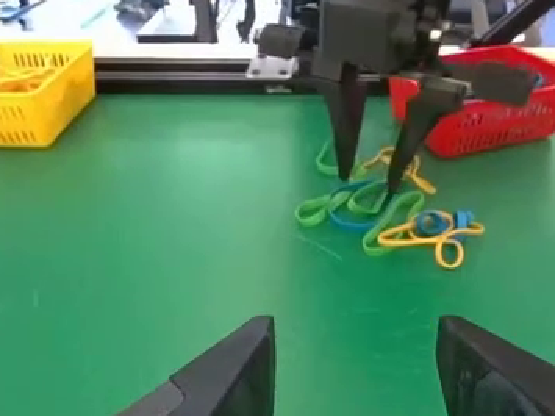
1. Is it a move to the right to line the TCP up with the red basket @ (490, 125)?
Yes.
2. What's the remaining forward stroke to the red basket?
34.8 centimetres.
